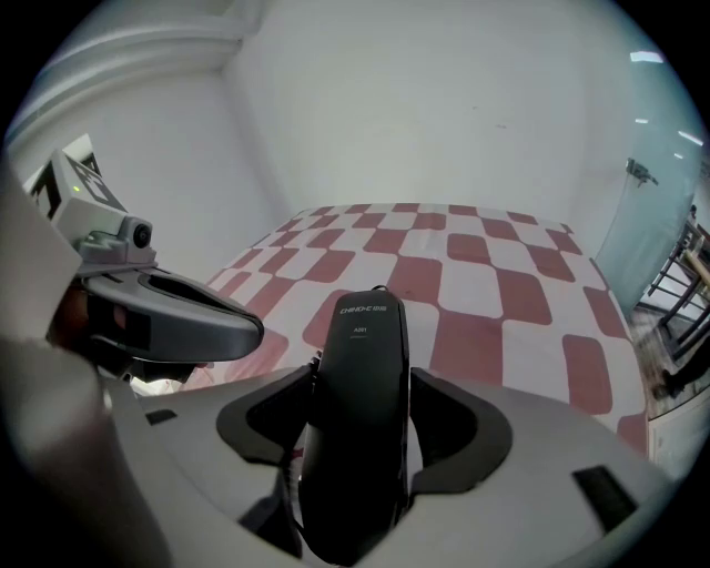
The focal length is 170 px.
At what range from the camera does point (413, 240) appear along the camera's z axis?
0.908 feet

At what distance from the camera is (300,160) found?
0.943m

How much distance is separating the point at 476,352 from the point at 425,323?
0.055 meters

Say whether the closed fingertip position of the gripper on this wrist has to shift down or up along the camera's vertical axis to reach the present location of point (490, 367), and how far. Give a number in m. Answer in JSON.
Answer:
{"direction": "down", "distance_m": 0.018}

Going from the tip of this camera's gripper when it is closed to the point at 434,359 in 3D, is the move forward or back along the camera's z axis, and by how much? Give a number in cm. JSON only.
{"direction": "forward", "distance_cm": 2.5}

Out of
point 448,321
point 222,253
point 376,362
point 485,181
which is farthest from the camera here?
point 222,253

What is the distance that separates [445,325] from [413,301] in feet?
0.147

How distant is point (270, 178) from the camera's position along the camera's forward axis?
1.124 m

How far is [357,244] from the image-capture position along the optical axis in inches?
11.90

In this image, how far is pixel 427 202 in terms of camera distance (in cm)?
84.8

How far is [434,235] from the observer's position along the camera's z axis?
27.3cm

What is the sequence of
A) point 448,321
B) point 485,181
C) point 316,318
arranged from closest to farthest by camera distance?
point 448,321, point 316,318, point 485,181

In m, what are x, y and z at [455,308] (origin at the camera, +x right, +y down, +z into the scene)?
(0.106, 0.027, 0.163)

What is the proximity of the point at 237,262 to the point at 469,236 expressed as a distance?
52.6 centimetres

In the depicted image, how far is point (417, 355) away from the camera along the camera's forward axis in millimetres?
138

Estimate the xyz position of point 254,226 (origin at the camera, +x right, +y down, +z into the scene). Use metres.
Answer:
(-0.841, -0.473, 1.229)

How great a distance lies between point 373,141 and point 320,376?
103.3cm

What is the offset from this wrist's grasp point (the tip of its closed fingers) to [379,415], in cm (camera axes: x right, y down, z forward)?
(2.1, 2.2, -2.6)

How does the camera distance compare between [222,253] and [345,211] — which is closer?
[345,211]

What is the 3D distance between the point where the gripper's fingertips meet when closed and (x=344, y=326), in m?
0.025

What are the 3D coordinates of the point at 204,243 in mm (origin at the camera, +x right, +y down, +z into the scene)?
(-1036, -277, 902)

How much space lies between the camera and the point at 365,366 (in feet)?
0.323

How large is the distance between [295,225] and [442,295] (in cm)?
44.8

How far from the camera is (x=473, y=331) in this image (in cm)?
14.0

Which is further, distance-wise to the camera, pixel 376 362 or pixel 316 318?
pixel 316 318

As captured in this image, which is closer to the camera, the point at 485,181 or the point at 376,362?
the point at 376,362

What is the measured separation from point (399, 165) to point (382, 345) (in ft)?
3.183
